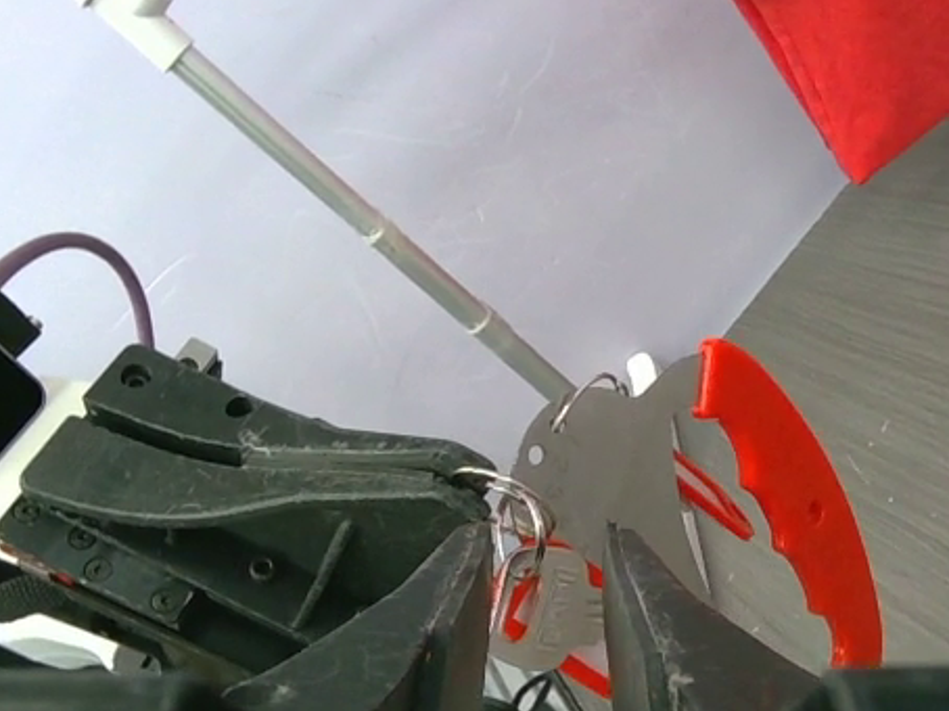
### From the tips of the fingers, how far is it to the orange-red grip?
0.080 meters

